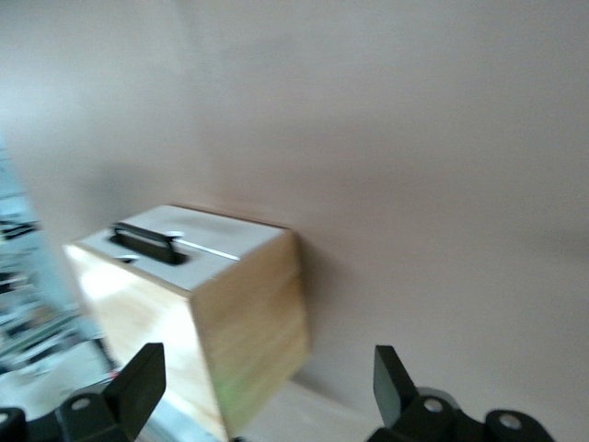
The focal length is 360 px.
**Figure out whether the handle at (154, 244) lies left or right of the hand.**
left

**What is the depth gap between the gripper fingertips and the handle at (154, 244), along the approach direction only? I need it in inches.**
14 inches

